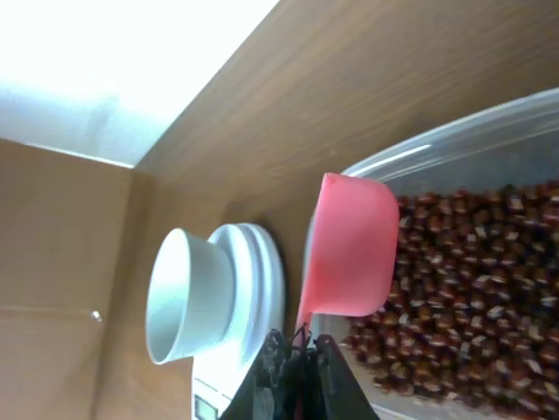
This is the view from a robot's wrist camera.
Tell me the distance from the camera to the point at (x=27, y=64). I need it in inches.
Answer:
28.1
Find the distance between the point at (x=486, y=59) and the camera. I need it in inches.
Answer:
8.7
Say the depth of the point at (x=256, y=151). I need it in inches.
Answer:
18.5
